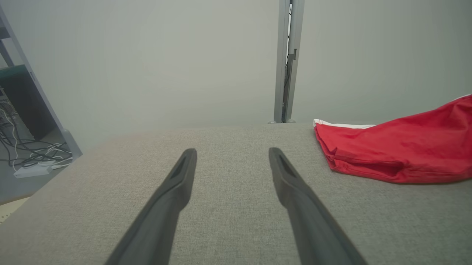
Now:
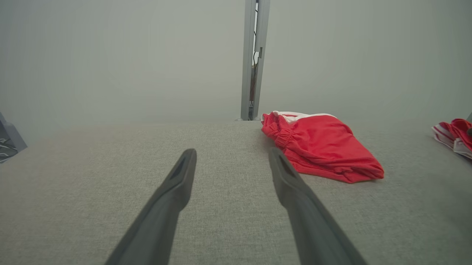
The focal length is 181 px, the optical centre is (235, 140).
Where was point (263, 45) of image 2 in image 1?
[297, 46]
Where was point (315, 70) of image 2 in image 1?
[352, 68]
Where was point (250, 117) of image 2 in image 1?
[283, 120]
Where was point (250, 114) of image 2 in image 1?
[283, 116]
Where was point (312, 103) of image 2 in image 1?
[349, 103]
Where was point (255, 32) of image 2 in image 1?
[288, 35]
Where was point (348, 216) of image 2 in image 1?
[405, 219]
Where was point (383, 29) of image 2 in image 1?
[427, 22]
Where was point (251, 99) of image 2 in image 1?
[284, 101]
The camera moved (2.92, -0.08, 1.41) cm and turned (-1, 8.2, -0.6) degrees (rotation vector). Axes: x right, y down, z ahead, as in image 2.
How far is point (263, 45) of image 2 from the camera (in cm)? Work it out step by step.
Match in image 1: (297, 46)
Lens distortion: small
With the camera's turn undone = (297, 46) rotated by (1, -8.2, 0.6) degrees = (271, 46)
Shift in x = 271 - 263 = 8 px, too small to triangulate
Depth by eye ≈ 59.0 cm
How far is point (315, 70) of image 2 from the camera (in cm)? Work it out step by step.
Match in image 1: (352, 68)
Lens distortion: small
With the camera's turn undone = (352, 68) rotated by (1, -8.2, 0.6) degrees = (319, 71)
Shift in x = 319 - 315 = 4 px, too small to triangulate
Depth by eye ≈ 63.6 cm
